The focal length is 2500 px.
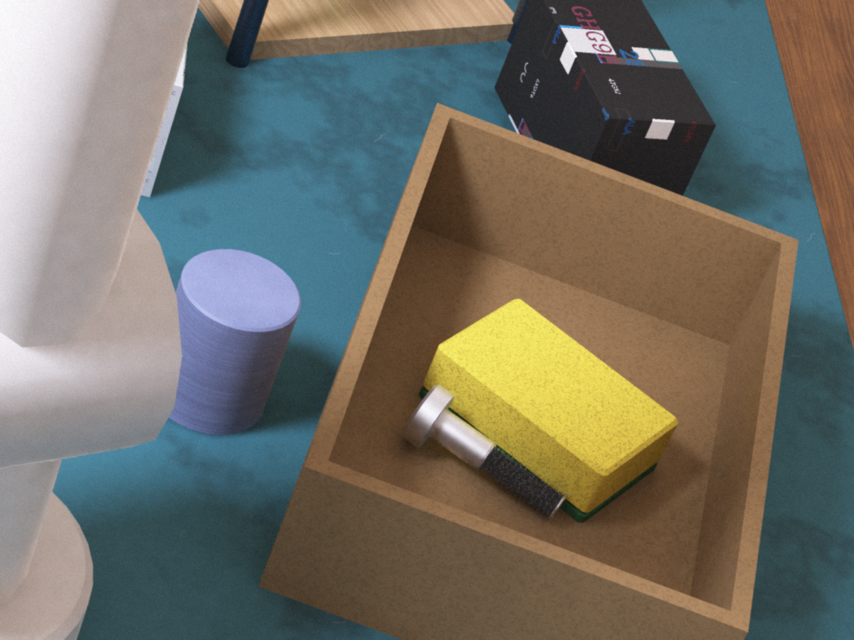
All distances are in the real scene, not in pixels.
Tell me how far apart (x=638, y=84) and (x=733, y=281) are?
0.130 metres

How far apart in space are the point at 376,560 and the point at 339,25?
17.79 inches

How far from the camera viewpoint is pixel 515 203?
4.274 feet

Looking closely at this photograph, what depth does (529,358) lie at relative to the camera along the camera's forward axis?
121.1cm

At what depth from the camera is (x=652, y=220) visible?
50.88 inches

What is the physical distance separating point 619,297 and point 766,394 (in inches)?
6.28

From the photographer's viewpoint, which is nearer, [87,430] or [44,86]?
[44,86]

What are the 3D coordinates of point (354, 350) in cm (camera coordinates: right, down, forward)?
(-3.3, 1.4, 111.5)

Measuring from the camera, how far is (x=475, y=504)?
1172 mm

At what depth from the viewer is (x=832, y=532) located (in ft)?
4.075

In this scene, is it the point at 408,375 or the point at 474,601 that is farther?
the point at 408,375

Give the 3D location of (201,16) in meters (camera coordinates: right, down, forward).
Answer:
(-0.128, -0.173, 1.418)

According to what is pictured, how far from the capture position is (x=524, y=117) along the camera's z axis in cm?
141.7

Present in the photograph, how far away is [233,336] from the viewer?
1.118 meters

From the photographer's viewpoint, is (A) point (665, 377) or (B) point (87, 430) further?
(A) point (665, 377)

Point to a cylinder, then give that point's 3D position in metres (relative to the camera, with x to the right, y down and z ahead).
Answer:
[230, 338], at (-0.088, 0.008, 1.119)

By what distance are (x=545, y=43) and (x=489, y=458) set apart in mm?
312

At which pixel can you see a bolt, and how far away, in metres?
(476,449), 1.174 metres

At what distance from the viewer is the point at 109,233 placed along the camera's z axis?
0.875m
